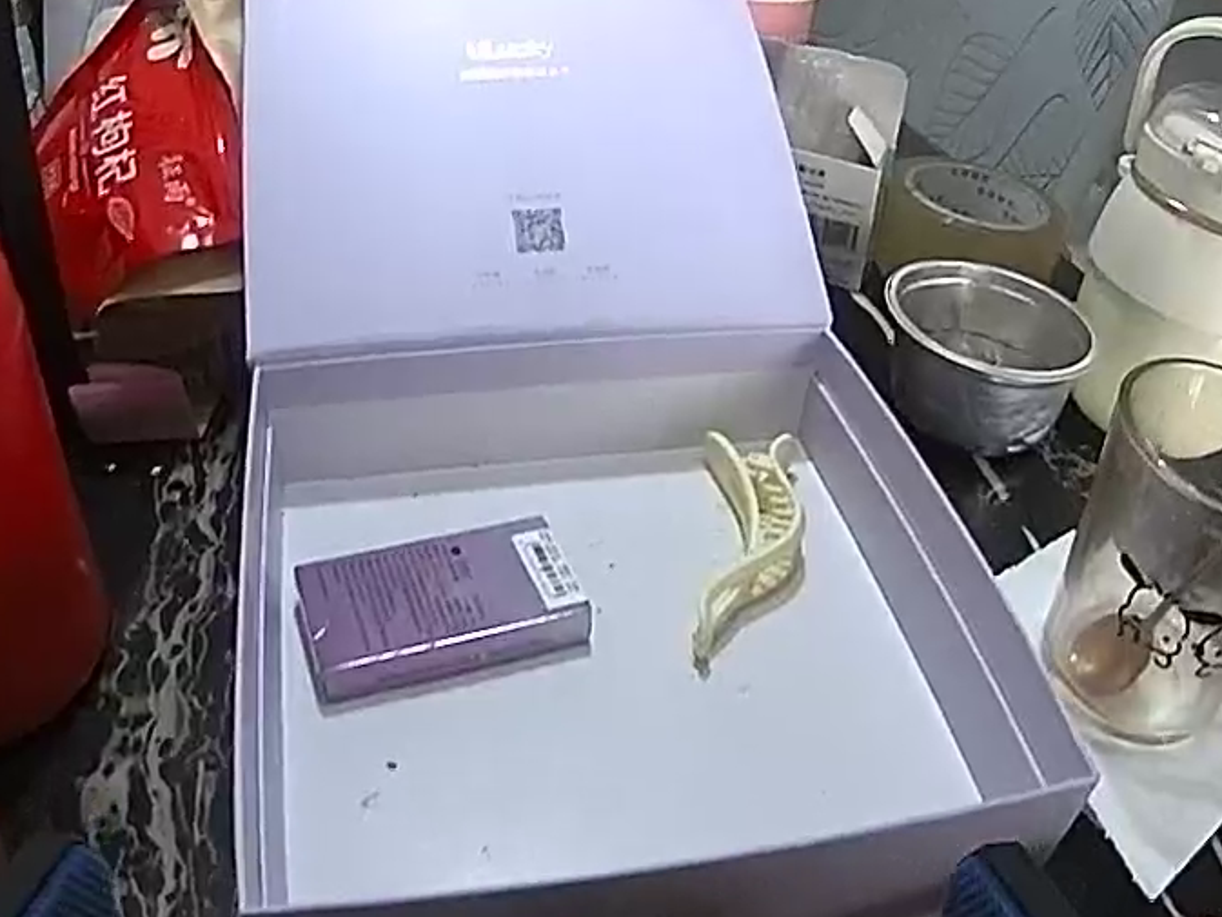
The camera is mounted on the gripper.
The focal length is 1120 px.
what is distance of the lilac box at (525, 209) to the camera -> 0.417 metres.
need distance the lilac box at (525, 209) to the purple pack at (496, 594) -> 0.154 metres.
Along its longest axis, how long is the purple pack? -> 0.091 metres.
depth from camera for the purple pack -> 0.365 metres.
